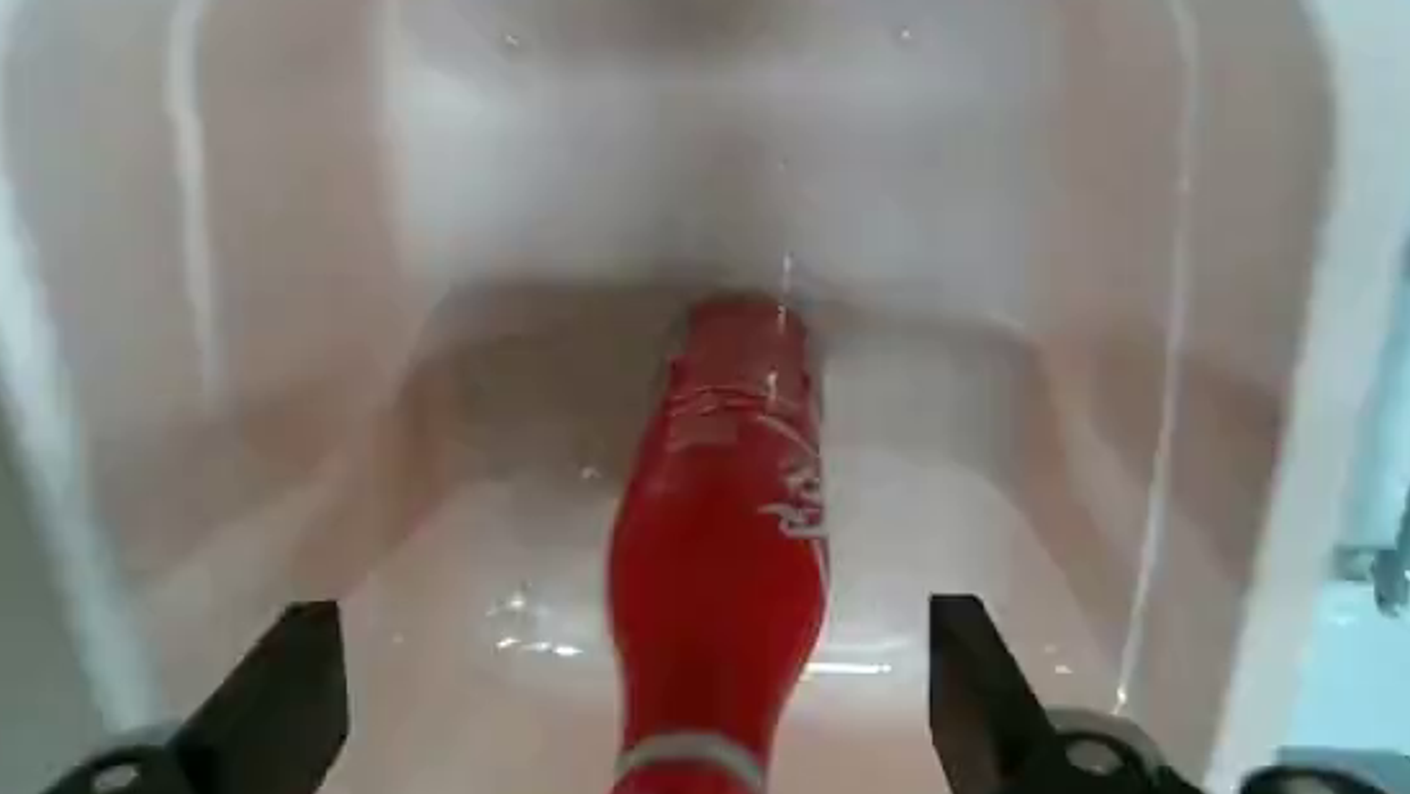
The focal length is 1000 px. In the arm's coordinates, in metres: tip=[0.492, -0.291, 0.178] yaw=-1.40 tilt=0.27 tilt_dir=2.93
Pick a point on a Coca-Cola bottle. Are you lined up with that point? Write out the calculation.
Coca-Cola bottle: at (717, 522)
Going straight down, the gripper lands at: (726, 247)
Error right in the picture ≈ 0.007 m
Error up in the picture ≈ -0.026 m
Picture right, in the arm's axes = (cos(yaw), sin(yaw)) = (cos(-1.40), sin(-1.40)) = (0.170, -0.985)
Picture up, in the arm's axes = (-sin(yaw), cos(yaw)) = (0.985, 0.170)
Move = error right × picture right + error up × picture up = 0.007 × (0.170, -0.985) + (-0.026) × (0.985, 0.170) = (-0.024, -0.011) m
Target = tip + move = (0.492, -0.291) + (-0.024, -0.011) = (0.468, -0.302) m
Distance to move = √((-0.024)² + (-0.011)²) = 0.026 m
Lined up (within 0.02 m)? 0.026 ≥ 0.02, so no
